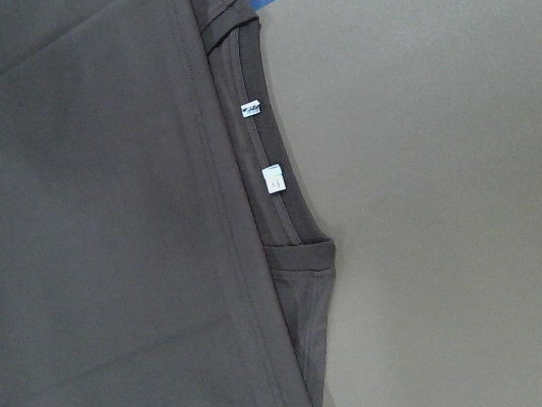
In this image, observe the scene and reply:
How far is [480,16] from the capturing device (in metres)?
0.288

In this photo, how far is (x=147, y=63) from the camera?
0.364 m

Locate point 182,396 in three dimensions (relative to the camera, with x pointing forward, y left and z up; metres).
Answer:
(0.351, 0.066, -0.145)

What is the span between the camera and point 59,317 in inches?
15.45

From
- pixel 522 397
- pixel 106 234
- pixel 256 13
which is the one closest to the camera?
pixel 522 397

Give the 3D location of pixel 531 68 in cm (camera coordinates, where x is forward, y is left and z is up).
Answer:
(27.9, -15.3, 7.9)

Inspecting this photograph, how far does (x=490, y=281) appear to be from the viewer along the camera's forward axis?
0.286 meters

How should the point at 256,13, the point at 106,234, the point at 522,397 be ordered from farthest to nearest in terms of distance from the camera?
the point at 106,234, the point at 256,13, the point at 522,397

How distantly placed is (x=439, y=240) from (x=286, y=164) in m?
0.111

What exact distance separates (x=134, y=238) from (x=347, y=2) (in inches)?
9.12

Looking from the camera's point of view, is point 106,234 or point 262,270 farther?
point 106,234

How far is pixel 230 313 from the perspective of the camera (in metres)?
0.338

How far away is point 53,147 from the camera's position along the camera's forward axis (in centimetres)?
39.6

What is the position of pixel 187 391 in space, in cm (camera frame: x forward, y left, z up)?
(35.0, 6.2, -14.0)

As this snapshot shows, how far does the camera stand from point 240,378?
335 mm

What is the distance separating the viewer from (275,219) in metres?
0.328

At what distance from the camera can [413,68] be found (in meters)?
0.301

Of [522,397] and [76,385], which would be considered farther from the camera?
[76,385]

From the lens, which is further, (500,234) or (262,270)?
(262,270)

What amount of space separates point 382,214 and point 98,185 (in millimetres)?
226

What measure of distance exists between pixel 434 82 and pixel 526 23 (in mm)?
59

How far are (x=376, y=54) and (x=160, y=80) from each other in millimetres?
163

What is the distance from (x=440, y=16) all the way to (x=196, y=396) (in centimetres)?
30.9
